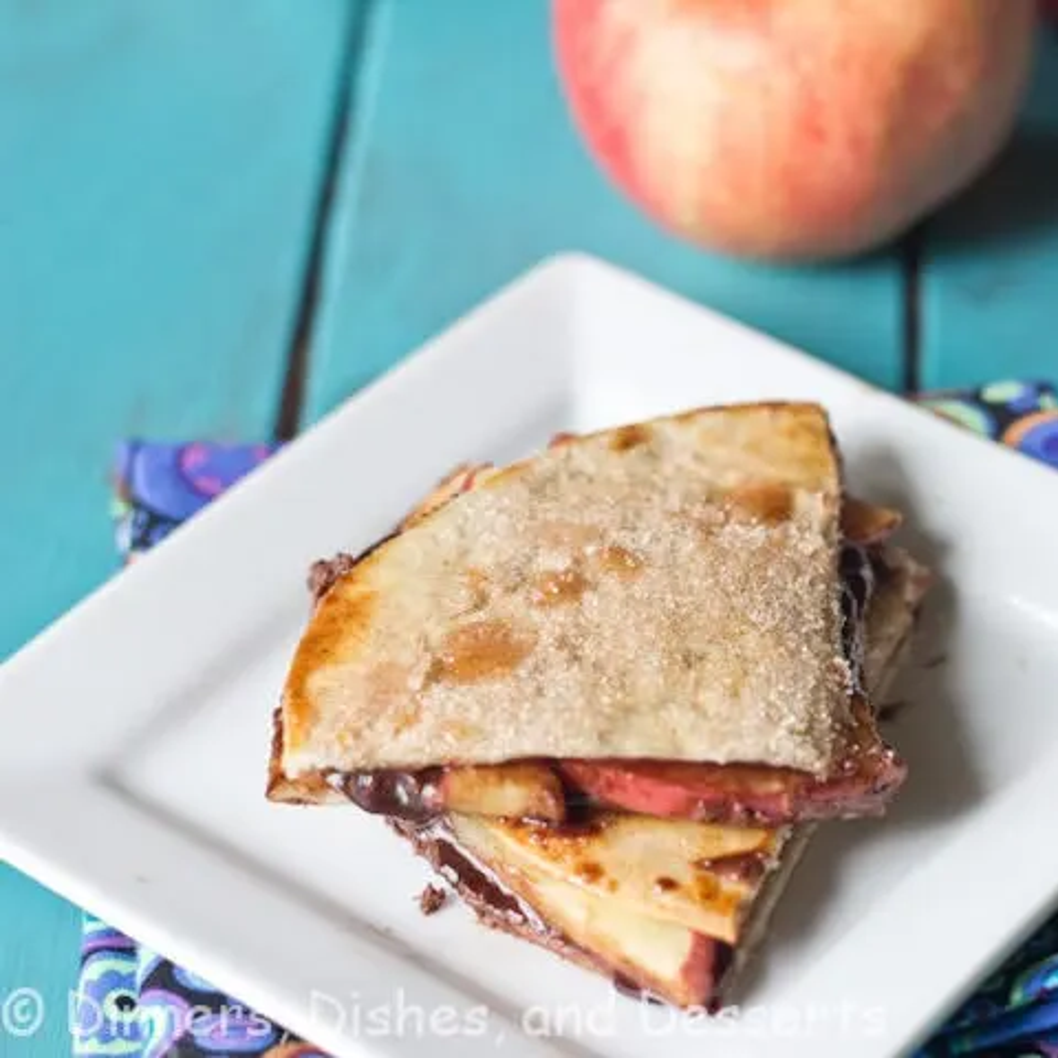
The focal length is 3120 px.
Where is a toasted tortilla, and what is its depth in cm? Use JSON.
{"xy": [598, 611], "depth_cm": 49.1}
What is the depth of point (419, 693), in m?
0.479
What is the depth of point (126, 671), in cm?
52.2
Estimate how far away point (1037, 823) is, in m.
0.490
